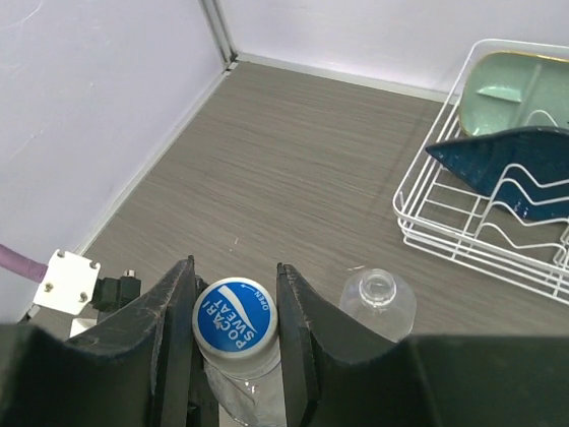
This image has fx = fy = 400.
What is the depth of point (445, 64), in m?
0.63
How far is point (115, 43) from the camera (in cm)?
67.4
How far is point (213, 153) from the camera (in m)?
0.73
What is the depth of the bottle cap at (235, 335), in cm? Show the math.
Physical size ≈ 3.3 cm
Edges: (232, 277), (238, 376)
Size in pixels = sqrt((238 - 232)^2 + (376 - 277)^2) = 99 px
Depth = focal length * physical size / size in pixels = 400 * 3.3 / 99 = 13.3 cm
